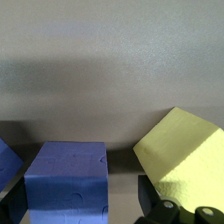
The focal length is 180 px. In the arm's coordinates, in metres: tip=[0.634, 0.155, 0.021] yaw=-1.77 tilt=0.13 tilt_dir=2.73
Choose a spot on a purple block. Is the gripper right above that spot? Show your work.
Purple block: pixel (67, 184)
Where the gripper would land: (85, 178)
Offset right in the picture: about -0.010 m
Offset up in the picture: about 0.017 m, after correcting for the viewing angle (in raw pixels, the point is below the landing spot)
Picture right, in the arm's axes = (cos(yaw), sin(yaw)) = (cos(-1.77), sin(-1.77)) = (-0.198, -0.980)
Picture up, in the arm's axes = (-sin(yaw), cos(yaw)) = (0.980, -0.198)
Move = offset right * picture right + offset up * picture up = -0.010 * (-0.198, -0.980) + 0.017 * (0.980, -0.198) = (0.019, 0.006) m
Target = tip + move = (0.634, 0.155) + (0.019, 0.006) = (0.653, 0.161) m
Distance to move = sqrt(0.019^2 + 0.006^2) = 0.01992 m
Lined up (within 0.02 m)? 0.01992 < 0.02, so yes
